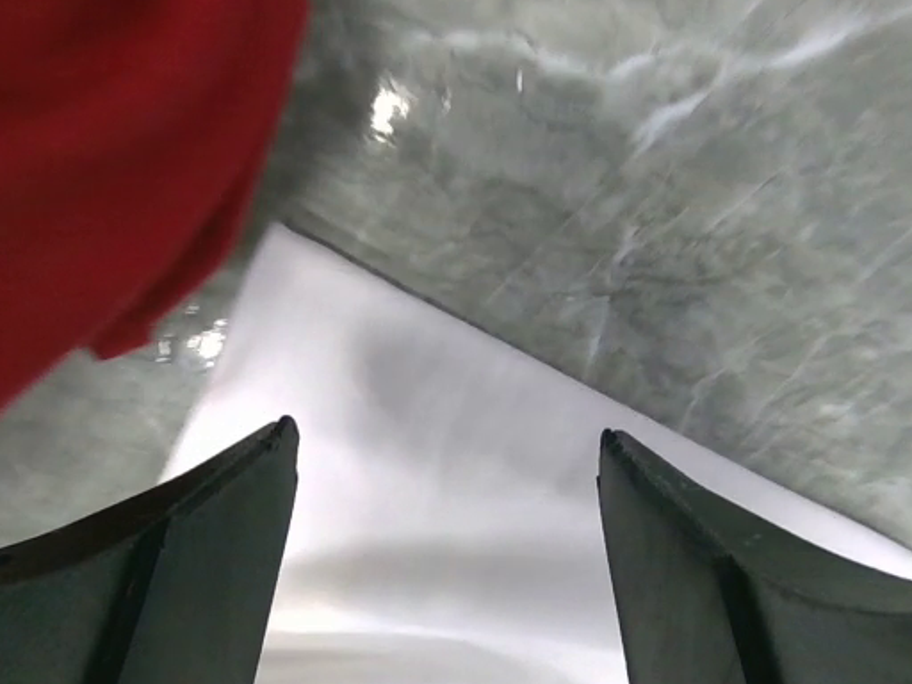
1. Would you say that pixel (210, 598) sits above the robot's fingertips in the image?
no
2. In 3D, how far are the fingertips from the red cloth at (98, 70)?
3.7 inches
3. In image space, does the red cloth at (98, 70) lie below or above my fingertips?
above
